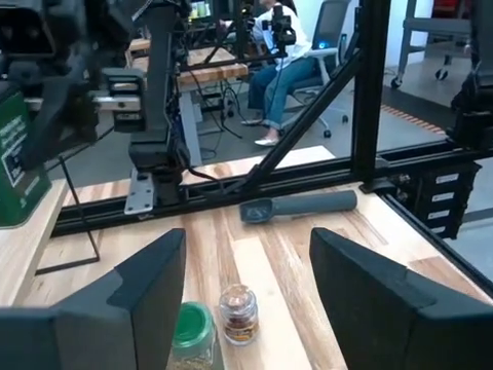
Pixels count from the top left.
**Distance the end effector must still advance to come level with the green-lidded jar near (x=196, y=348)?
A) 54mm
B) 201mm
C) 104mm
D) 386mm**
C) 104mm

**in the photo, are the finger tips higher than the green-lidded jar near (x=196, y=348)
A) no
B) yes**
B) yes

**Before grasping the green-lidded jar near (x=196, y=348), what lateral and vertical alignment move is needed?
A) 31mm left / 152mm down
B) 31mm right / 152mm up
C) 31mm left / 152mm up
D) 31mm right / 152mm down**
A) 31mm left / 152mm down

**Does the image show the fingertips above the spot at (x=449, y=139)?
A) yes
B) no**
B) no

